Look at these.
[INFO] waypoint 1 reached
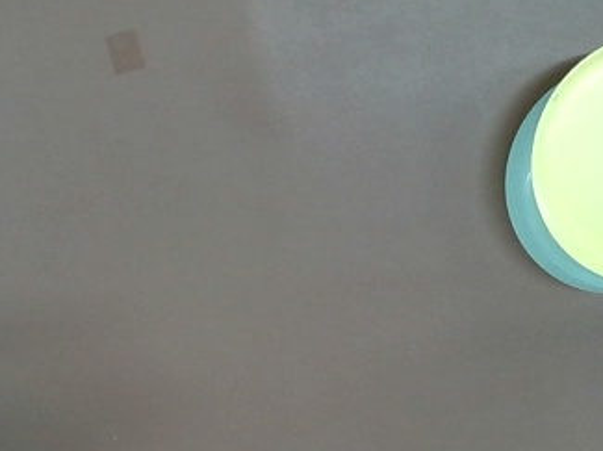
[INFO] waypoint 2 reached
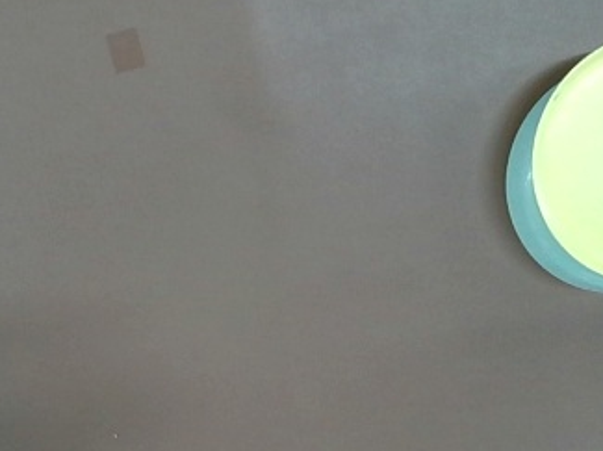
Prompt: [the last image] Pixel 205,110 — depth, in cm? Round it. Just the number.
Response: 55

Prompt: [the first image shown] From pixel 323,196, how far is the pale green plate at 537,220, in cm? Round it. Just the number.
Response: 16

